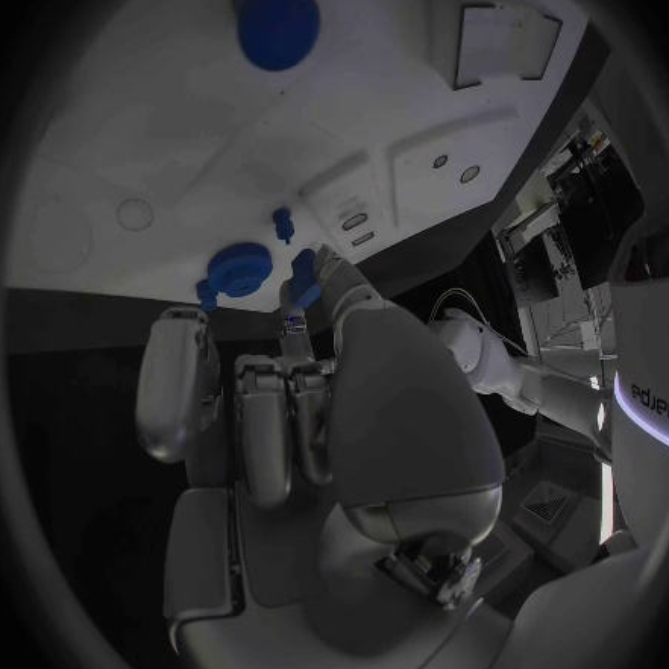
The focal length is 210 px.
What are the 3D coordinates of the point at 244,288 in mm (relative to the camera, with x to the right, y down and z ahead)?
(-87, -35, 186)

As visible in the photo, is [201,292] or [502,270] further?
[502,270]

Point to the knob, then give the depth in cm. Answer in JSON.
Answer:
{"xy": [238, 269], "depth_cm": 16.2}

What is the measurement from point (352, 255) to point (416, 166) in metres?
0.127

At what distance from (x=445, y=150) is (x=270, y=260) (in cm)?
16.9

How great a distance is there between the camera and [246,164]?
9.3 centimetres

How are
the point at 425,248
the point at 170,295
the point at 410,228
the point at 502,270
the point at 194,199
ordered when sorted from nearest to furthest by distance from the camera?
1. the point at 194,199
2. the point at 170,295
3. the point at 410,228
4. the point at 425,248
5. the point at 502,270

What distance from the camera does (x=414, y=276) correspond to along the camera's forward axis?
493 millimetres

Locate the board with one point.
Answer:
(163,109)

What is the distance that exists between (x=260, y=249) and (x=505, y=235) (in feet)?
5.616

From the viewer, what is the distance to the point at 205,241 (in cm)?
13.1

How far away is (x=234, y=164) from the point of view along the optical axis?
0.293 ft

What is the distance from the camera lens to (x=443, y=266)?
0.491 metres

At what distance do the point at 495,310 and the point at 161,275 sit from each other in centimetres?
152.2

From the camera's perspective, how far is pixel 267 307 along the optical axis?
30.9cm

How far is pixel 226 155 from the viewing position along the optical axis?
0.269ft

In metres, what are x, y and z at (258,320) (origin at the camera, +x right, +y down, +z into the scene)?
(-0.139, -0.020, 0.359)

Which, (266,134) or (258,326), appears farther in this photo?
(258,326)

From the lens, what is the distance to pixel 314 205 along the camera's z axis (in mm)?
139
